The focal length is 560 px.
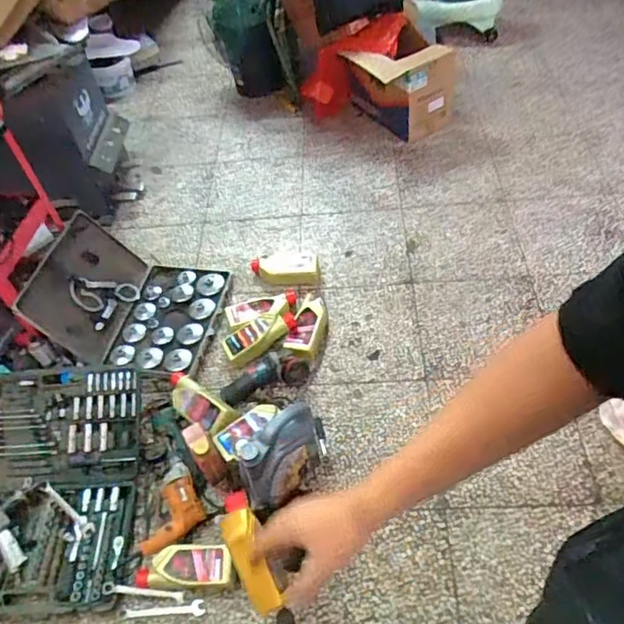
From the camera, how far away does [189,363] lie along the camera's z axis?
178.3 centimetres

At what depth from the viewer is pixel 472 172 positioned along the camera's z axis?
2.285 meters

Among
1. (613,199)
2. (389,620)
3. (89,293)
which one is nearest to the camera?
(389,620)

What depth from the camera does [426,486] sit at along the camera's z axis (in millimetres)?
496

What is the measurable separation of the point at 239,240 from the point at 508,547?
1394 millimetres

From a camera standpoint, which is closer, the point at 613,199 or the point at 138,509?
the point at 138,509

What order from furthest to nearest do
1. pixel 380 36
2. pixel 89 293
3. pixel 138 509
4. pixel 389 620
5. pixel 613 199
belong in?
pixel 380 36 > pixel 613 199 > pixel 89 293 > pixel 138 509 > pixel 389 620

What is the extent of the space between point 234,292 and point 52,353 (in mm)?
621

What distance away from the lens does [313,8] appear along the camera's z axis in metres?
2.419

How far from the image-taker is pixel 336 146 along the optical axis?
253.7 cm

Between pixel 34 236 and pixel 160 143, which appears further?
pixel 160 143

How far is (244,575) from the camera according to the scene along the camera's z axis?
1.147 metres

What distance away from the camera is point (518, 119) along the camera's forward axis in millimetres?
2528

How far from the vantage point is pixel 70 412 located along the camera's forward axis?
158.7cm

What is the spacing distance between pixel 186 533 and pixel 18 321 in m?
0.852

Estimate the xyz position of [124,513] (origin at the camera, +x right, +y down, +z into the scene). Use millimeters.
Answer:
(-498, 533, 1469)

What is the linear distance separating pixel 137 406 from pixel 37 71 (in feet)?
3.992

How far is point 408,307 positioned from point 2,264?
4.061 feet

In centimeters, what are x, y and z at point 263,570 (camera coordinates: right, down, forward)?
(-9.7, 51.9, 111.5)

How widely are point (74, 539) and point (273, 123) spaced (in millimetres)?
2020

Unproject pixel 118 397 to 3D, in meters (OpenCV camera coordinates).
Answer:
(-0.551, 0.245, 1.586)

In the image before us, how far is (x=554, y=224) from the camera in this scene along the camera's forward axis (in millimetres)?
2040
